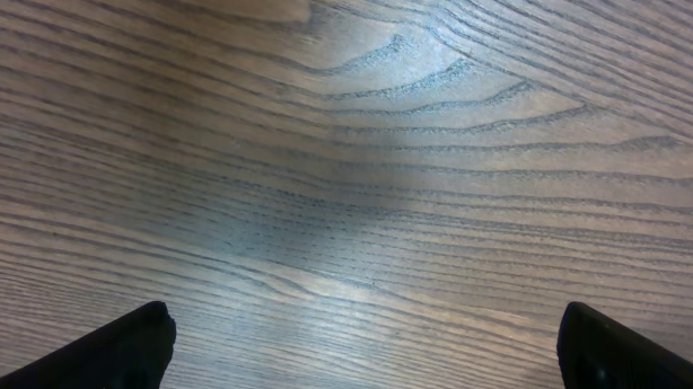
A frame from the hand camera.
From where this photo was taken, how far away is the surface at (376, 245) in m? Roughly is fine. Answer: The surface at (376, 245) lies at roughly 0.19 m from the camera.
Estimate depth: the surface at (396, 122). Report lengths in m. Roughly is fine. Answer: Looking through the camera, the surface at (396, 122) is about 0.16 m away.
Give the depth of the surface at (613, 350) relative to the camera. Report lengths in m. Roughly is fine. Answer: The surface at (613, 350) lies at roughly 0.07 m from the camera.
